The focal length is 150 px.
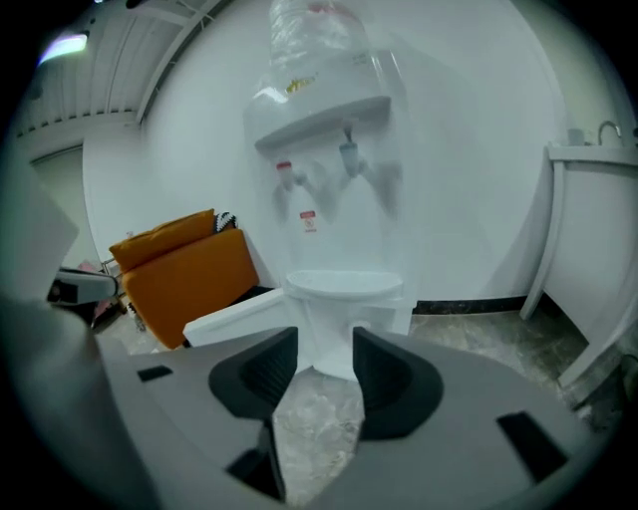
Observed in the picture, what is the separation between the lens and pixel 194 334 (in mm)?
281

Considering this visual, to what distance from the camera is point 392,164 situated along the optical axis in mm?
184

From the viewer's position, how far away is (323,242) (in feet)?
0.974

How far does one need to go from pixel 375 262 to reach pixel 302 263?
0.512ft

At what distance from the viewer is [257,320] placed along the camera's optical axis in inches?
14.43

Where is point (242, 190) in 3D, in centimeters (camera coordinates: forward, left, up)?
(77.0, 45.3, 36.5)

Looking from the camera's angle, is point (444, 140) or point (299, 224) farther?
point (444, 140)

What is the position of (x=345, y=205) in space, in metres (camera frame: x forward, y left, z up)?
(0.253, -0.041, 0.084)

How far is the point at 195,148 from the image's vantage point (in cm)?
79.7

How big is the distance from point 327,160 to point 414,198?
149 millimetres

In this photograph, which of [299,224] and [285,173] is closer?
[285,173]

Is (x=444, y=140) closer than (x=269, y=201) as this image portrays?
No

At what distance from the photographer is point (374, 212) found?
0.774 feet

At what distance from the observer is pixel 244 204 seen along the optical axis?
80.2cm

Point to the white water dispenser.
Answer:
(329,128)

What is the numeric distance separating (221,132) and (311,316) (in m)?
1.117

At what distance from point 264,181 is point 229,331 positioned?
0.371 m

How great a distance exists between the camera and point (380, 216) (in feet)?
0.766
